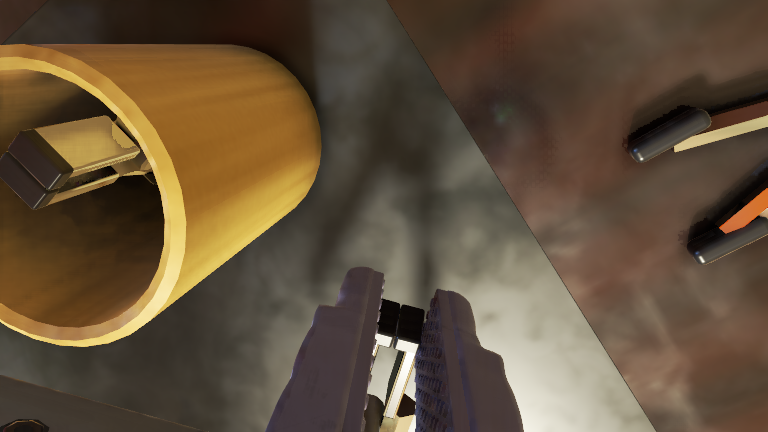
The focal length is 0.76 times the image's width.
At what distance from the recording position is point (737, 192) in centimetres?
23.6

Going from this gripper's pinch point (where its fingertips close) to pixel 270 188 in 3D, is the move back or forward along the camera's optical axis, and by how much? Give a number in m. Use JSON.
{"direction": "forward", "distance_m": 0.025}

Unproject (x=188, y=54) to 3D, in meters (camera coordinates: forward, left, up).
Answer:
(0.197, 0.066, 0.054)

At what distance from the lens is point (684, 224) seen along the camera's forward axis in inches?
9.58

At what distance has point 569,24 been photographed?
0.757 ft

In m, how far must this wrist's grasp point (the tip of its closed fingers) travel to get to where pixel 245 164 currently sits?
0.068

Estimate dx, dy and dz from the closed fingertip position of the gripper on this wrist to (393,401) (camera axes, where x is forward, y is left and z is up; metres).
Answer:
(0.007, 0.002, -0.029)

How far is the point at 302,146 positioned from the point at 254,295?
0.300ft

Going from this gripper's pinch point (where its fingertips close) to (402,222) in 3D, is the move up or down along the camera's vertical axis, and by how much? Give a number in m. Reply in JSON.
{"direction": "up", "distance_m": 0.028}

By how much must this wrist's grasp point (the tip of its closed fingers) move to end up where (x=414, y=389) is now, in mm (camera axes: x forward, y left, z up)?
(106, -10, -55)

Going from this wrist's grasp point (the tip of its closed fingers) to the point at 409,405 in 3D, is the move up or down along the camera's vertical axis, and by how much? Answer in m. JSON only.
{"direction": "down", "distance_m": 0.035}

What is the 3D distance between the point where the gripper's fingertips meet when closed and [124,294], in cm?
8.9

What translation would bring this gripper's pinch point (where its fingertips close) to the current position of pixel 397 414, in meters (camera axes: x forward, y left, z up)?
(0.015, 0.000, -0.036)

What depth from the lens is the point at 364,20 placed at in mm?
245

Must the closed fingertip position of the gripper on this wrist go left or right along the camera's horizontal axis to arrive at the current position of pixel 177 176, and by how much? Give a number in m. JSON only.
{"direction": "left", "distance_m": 0.057}

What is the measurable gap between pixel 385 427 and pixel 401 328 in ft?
0.154

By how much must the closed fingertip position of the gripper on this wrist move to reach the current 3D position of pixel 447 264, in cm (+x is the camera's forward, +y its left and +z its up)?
(8.4, -2.4, 0.9)

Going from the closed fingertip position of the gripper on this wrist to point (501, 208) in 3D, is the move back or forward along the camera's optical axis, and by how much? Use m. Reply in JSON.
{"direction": "forward", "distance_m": 0.073}

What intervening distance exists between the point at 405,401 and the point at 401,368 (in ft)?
0.091

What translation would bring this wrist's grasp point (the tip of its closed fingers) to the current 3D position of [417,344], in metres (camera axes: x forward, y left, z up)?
(-0.007, -0.005, -0.008)
